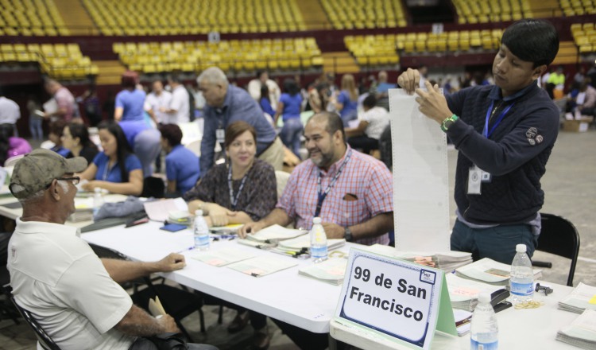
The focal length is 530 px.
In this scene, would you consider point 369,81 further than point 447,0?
No

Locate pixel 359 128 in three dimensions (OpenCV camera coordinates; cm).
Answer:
(91, -69, 779)

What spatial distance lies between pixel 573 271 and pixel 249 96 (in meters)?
3.04

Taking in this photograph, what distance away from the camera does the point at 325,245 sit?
2.48m

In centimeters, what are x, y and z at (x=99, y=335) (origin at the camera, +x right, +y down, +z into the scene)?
(-72, 58, 192)

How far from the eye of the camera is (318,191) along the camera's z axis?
307 cm

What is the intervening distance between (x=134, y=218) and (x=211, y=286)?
1.46m

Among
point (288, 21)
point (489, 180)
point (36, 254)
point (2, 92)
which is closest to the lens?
point (36, 254)

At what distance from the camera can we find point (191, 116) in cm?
1149

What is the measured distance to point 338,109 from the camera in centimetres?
888

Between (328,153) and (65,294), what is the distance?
1.65 metres

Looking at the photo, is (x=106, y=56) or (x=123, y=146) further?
(x=106, y=56)

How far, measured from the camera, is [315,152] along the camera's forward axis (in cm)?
303

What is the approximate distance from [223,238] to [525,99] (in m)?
1.73

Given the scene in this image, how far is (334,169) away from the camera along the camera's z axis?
3045mm

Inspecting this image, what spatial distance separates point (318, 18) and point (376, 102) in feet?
50.6

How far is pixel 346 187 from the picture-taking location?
2.97 m

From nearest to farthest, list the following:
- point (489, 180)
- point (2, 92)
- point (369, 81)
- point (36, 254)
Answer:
point (36, 254) → point (489, 180) → point (2, 92) → point (369, 81)

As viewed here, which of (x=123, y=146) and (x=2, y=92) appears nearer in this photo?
(x=123, y=146)

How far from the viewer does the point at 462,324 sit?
1747mm

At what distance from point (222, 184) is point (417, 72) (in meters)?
1.83

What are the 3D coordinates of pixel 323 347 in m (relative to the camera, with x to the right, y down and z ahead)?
(0.12, 0.82, 2.50)

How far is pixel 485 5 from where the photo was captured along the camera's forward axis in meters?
18.7
